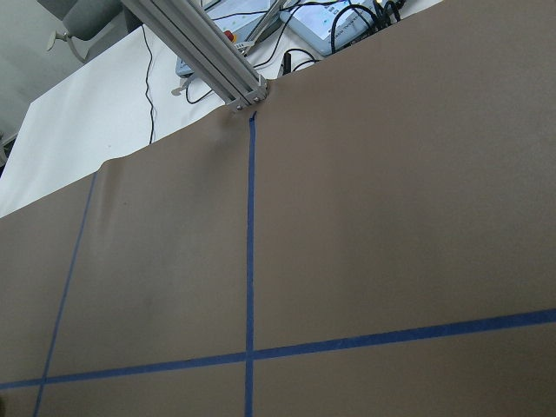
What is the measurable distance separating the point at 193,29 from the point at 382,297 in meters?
0.394

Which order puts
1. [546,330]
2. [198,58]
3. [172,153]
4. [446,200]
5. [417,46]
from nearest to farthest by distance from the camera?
[546,330] < [446,200] < [417,46] < [198,58] < [172,153]

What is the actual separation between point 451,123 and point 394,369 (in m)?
0.258

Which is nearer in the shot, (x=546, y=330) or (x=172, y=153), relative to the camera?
(x=546, y=330)

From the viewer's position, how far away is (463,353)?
33.4 cm

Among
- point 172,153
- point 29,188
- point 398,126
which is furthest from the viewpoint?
point 29,188

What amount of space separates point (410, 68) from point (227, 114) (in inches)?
11.64

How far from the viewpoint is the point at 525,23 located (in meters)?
0.430

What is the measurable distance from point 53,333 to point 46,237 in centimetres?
23.6

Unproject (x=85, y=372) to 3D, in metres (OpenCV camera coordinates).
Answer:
(-0.281, 0.241, 0.583)

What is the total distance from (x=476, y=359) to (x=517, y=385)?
0.033 meters

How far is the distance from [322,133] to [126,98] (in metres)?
0.814

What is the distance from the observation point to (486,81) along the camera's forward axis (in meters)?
0.426

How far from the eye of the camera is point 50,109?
1.441 metres

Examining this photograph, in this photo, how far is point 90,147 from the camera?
1.133m

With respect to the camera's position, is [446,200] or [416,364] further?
[446,200]

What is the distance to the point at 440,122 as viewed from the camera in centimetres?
43.6

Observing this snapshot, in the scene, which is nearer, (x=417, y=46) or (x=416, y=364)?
(x=416, y=364)

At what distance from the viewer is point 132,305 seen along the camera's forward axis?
587mm

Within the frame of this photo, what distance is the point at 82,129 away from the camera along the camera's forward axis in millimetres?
1211

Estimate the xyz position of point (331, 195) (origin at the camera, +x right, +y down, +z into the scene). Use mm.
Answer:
(63, -14, 475)

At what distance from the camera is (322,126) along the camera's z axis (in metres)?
0.528

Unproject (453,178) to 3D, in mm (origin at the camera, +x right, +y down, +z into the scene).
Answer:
(175, -29, 402)
